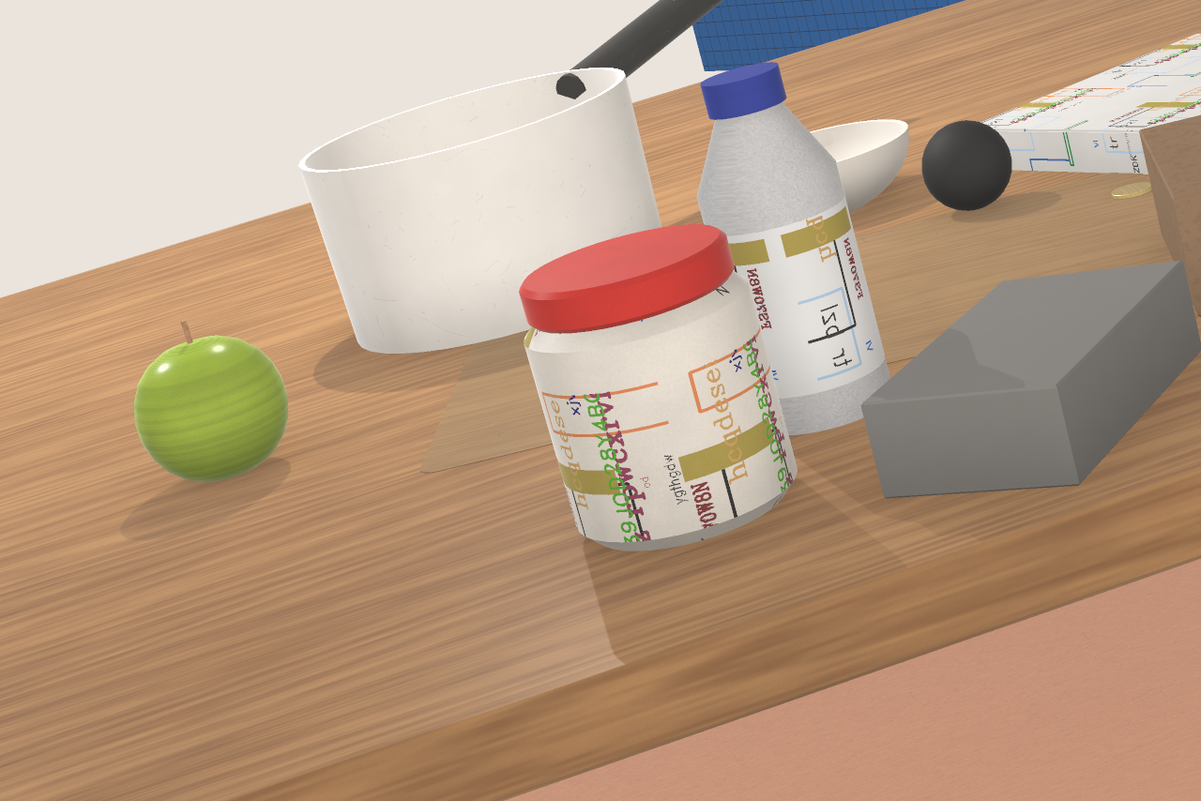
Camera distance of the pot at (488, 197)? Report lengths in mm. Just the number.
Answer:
1268
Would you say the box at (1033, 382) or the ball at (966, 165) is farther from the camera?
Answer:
ball
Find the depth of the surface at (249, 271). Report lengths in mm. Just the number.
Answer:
1629
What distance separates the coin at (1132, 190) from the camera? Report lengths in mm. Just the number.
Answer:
1221
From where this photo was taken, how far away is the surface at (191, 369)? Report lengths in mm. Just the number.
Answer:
1144
